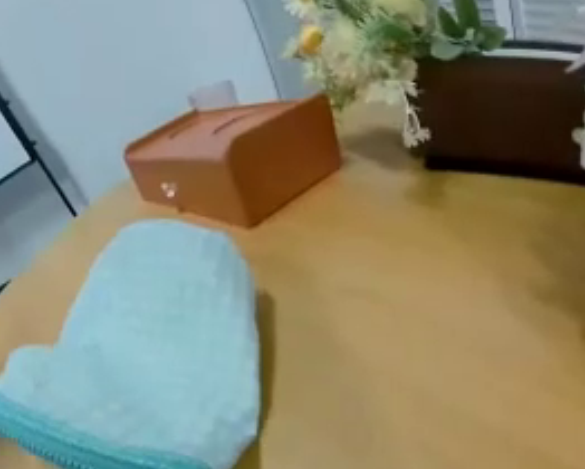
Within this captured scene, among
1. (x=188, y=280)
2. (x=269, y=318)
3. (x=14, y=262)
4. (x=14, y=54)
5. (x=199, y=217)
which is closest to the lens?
(x=188, y=280)

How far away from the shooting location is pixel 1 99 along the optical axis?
108.3cm

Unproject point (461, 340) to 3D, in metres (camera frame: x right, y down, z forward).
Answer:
(0.095, 0.052, 0.186)

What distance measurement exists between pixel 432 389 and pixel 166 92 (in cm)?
178.6

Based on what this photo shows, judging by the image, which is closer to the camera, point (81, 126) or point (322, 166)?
point (322, 166)

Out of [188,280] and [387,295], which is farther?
[387,295]

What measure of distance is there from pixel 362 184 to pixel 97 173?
165.9 centimetres

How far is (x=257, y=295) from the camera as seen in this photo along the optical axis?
9.62 inches

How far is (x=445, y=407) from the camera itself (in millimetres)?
153

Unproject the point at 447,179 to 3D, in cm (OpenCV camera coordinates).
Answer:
(14.7, -5.5, 34.4)

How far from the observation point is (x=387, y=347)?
188mm

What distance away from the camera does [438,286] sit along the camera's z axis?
8.80 inches

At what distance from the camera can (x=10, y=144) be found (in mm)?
1149

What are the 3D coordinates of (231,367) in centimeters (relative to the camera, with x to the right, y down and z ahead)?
(-2.9, 6.8, 16.5)

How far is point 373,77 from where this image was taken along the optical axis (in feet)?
1.006

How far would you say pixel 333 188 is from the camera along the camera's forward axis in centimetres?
36.8

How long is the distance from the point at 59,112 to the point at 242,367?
179.2cm

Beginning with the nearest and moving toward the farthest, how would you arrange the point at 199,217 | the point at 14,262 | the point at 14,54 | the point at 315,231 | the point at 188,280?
the point at 188,280
the point at 315,231
the point at 199,217
the point at 14,54
the point at 14,262

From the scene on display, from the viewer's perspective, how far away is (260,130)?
0.320 metres

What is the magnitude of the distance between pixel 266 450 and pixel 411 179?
0.953ft

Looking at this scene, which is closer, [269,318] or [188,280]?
[188,280]

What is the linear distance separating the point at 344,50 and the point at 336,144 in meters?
0.111

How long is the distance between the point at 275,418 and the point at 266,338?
2.29 inches
